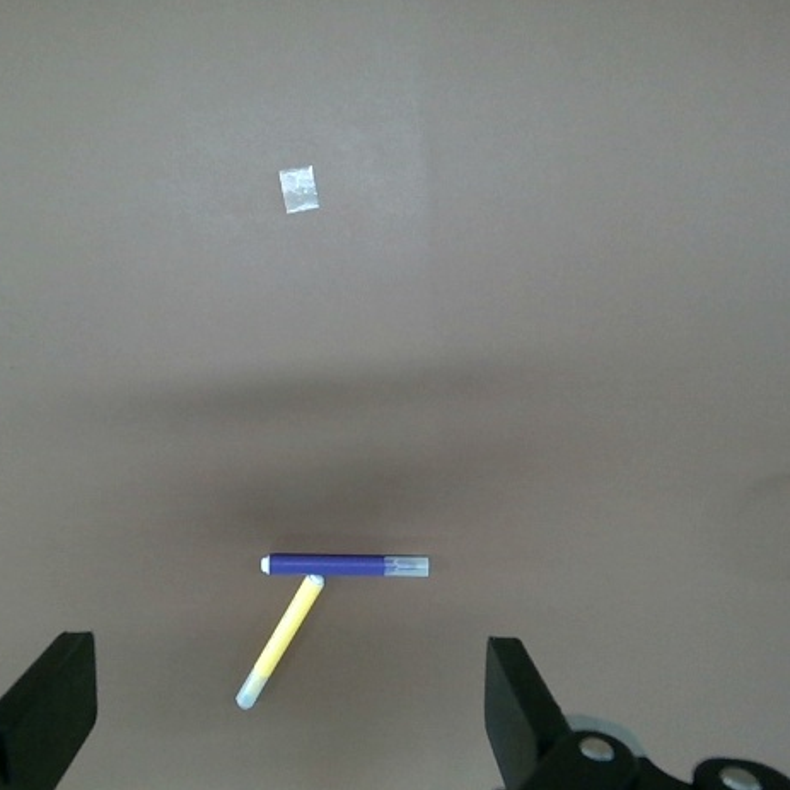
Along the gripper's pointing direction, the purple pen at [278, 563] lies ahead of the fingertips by 35.0 cm.
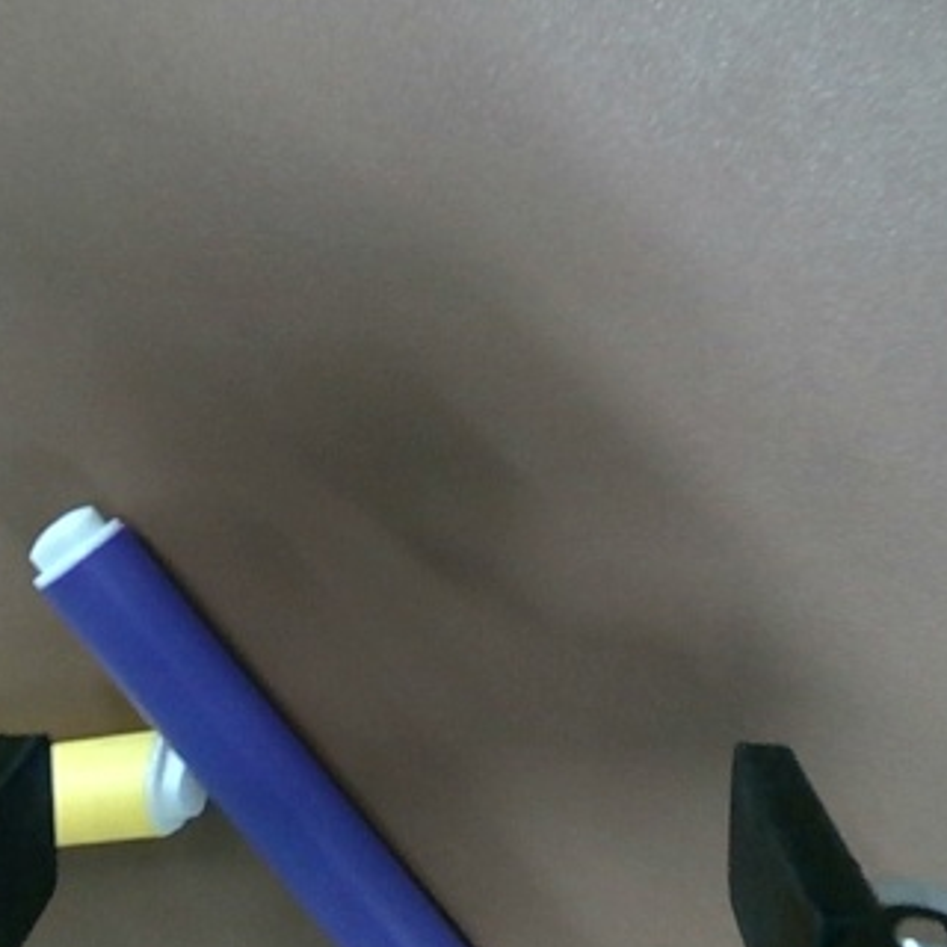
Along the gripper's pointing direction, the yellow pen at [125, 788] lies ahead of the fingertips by 1.1 cm.
